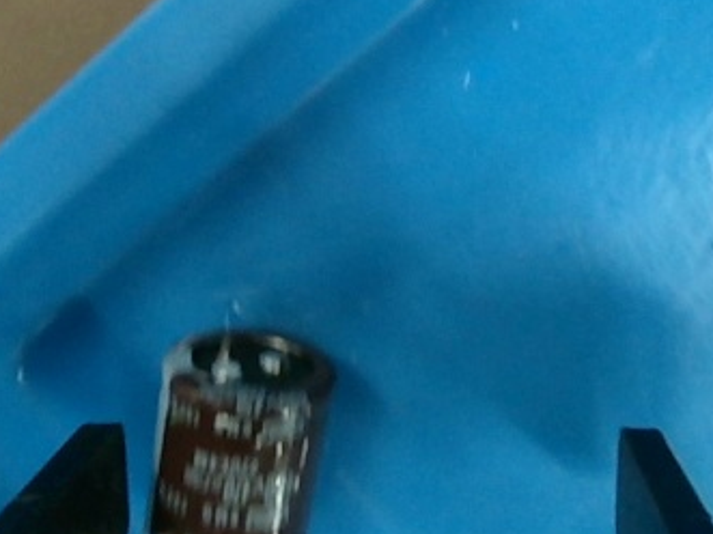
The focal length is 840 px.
Give me the in-plane correction for aiming the gripper at the blue tray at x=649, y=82. I need it in millimetres. Number only. Count right and up as positive.
50, 77
How far does the camera sit from the blue tray (millimetres)? Number only.
148
Looking through the wrist camera, do I go up or down to face the brown capacitor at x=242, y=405 head-on?
up
How far left or right of the fingertips is the brown capacitor (millimetres)? Number only. Positive means right.
-19
